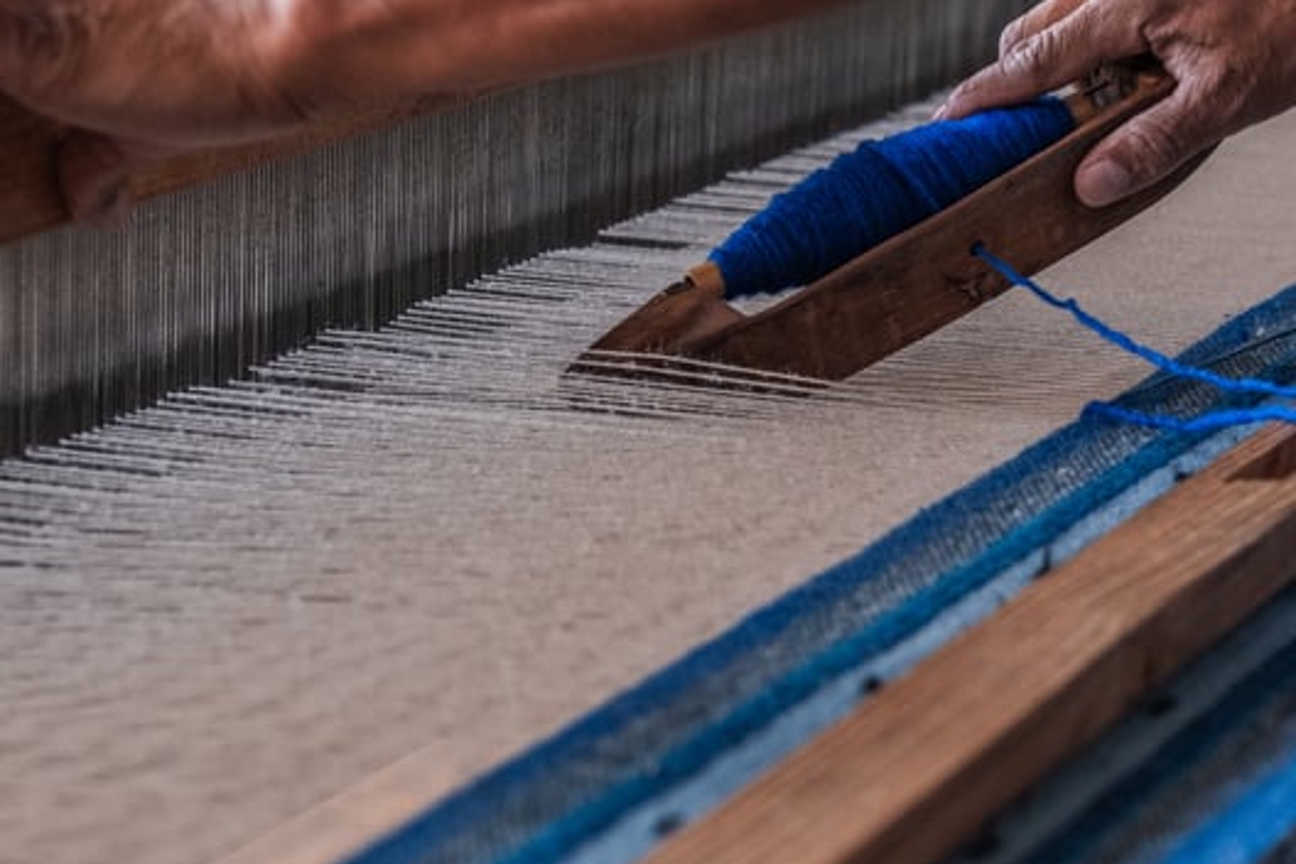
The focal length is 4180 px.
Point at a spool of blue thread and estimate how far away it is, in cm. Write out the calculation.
Position in the image: (879, 195)
Endpoints: (720, 271), (1066, 104)
Apparent span = √((1066 - 720)² + (271 - 104)²) = 384 px
Real span ≈ 12.0 cm
Distance = focal length · real span / apparent span = 4180 · 12.0 / 384 = 130.6 cm
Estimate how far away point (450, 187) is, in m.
1.383
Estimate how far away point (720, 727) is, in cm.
101.7
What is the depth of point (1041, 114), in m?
1.352
